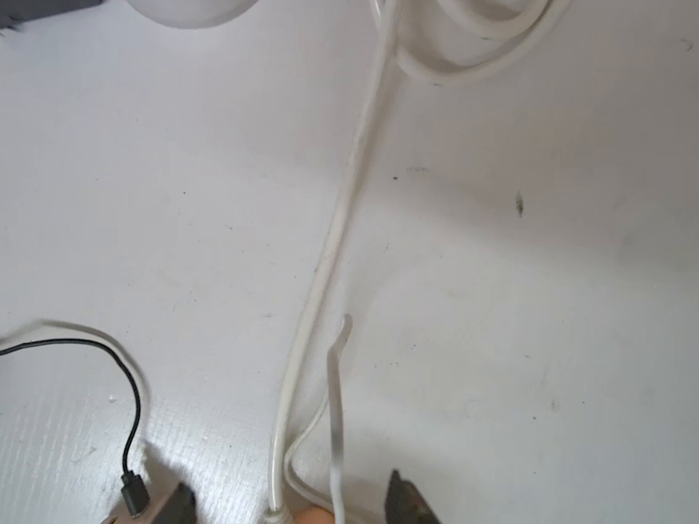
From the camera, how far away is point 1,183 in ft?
0.631

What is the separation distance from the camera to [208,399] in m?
0.206

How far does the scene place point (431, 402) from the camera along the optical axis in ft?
0.718

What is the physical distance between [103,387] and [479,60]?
9.65 inches

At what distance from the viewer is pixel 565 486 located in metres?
0.228

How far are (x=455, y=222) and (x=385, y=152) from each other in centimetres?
4.8

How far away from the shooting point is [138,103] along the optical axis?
19.9cm

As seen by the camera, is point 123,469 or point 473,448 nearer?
point 123,469

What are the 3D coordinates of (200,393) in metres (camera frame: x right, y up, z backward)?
(-0.078, -0.064, -0.206)

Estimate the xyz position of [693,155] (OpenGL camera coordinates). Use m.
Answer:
(0.162, 0.047, -0.230)

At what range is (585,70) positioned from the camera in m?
0.223

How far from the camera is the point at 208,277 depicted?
205 millimetres

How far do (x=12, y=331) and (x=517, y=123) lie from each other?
0.906 feet

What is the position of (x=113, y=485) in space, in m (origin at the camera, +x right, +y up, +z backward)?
(-0.126, -0.111, -0.202)

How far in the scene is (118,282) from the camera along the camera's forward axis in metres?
0.200

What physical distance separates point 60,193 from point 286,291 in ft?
0.416

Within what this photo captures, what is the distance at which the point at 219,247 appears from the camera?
0.673 ft

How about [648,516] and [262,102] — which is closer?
[262,102]

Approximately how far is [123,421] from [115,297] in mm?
61

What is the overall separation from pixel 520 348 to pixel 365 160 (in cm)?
11.7
